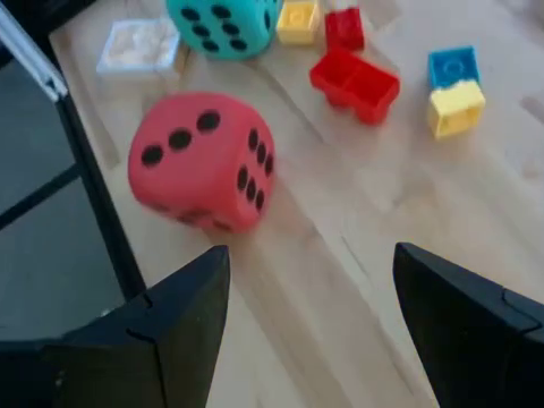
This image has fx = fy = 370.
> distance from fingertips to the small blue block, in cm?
23.6 cm
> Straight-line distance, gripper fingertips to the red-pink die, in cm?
14.9 cm
